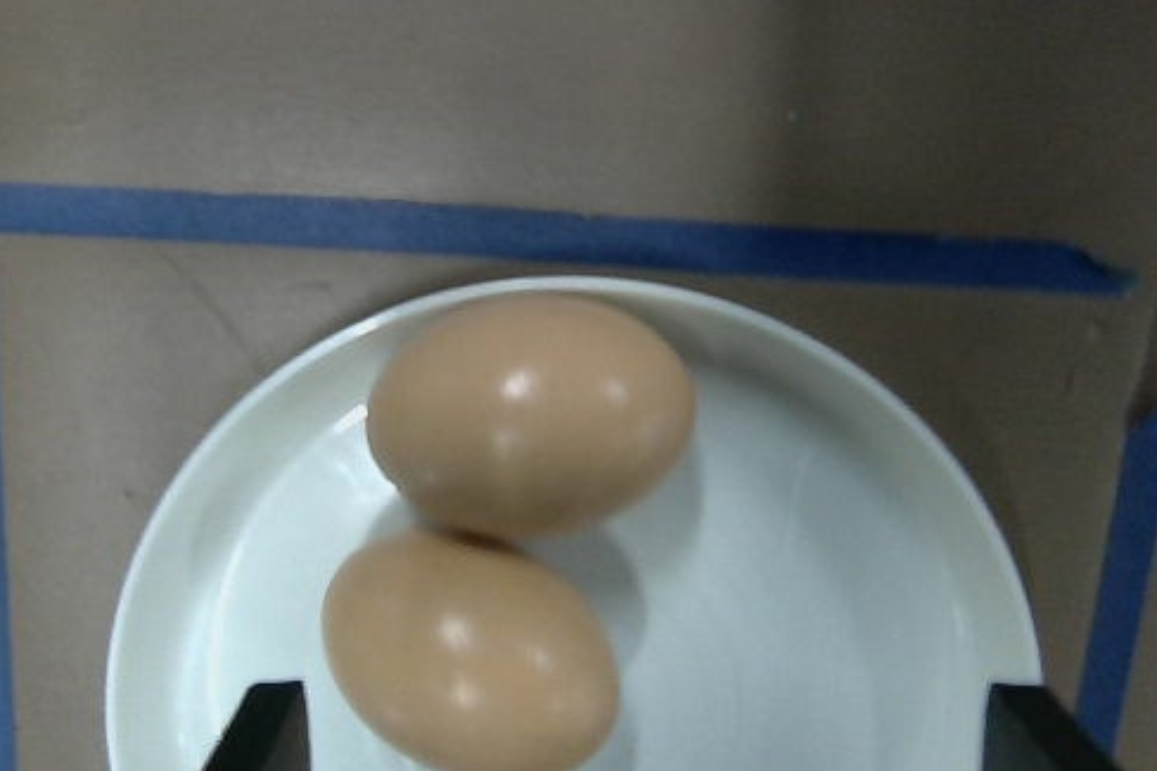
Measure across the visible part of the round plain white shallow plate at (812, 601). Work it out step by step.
Real size ≈ 17.1 cm
Edges: (122, 600), (1023, 600)
Size in pixels = 1023 - 122 = 901 px
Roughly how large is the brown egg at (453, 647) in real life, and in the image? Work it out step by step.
Real size ≈ 5.7 cm
Edges: (330, 586), (609, 726)
Size in pixels = √((609 - 330)² + (726 - 586)²) = 312 px
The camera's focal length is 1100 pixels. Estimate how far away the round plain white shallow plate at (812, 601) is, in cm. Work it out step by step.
Depth = focal length × real size / size in pixels = 1100 × 17.1 / 901 = 20.9 cm
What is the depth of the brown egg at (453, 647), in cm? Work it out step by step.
Depth = focal length × real size / size in pixels = 1100 × 5.7 / 312 = 20.1 cm
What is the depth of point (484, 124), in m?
0.208
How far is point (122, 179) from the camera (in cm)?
21.4
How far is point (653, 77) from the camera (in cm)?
20.5
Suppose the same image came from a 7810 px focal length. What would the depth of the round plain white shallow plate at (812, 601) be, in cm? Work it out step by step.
Depth = focal length × real size / size in pixels = 7810 × 17.1 / 901 = 148.2 cm
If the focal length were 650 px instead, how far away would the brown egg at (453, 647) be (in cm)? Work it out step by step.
Depth = focal length × real size / size in pixels = 650 × 5.7 / 312 = 11.9 cm
